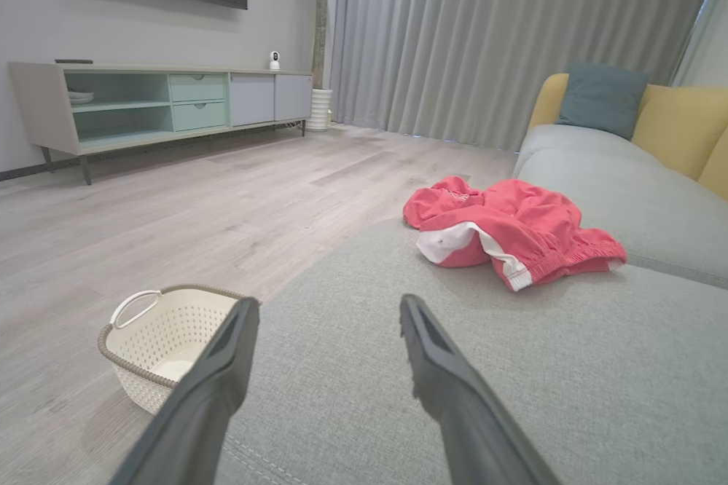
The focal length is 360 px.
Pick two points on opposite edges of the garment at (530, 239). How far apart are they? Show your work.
Real span: about 27.6 cm
Edge pixels: (408, 198), (613, 268)
Span in pixels = sqrt((613 - 408)^2 + (268 - 198)^2) = 217 px
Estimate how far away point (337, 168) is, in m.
2.30
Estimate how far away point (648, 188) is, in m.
0.85
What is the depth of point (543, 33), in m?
2.97
